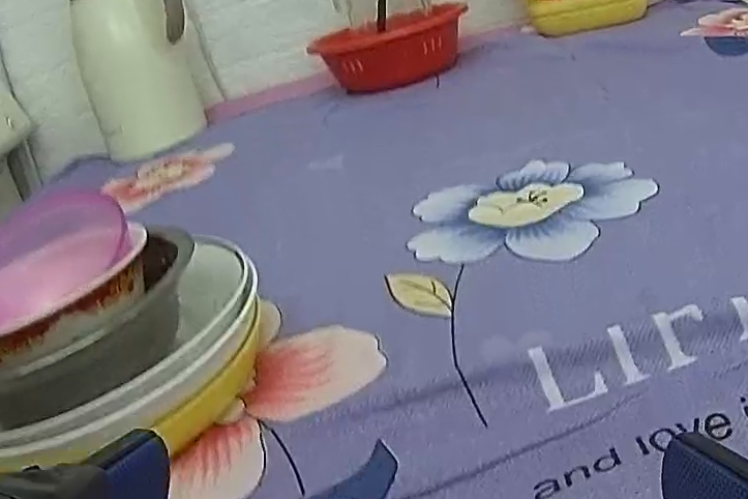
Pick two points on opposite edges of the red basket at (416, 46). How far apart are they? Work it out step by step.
True size ≈ 14.3 cm
Edges: (329, 69), (457, 35)
Size in pixels = √((457 − 329)² + (69 − 35)²) = 132 px
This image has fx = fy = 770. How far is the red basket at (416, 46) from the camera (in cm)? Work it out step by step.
Distance = focal length × true size ÷ size in pixels = 770 × 14.3 ÷ 132 = 83.4 cm
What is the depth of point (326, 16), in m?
0.957
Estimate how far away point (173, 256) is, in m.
0.328
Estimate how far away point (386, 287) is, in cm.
38.5
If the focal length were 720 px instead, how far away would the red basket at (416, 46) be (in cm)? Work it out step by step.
Distance = focal length × true size ÷ size in pixels = 720 × 14.3 ÷ 132 = 78.0 cm
